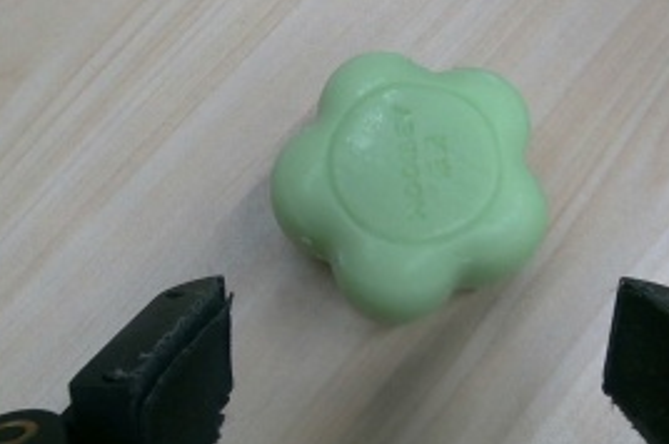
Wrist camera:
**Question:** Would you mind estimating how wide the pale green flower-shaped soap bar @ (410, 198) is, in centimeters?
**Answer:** 6.0

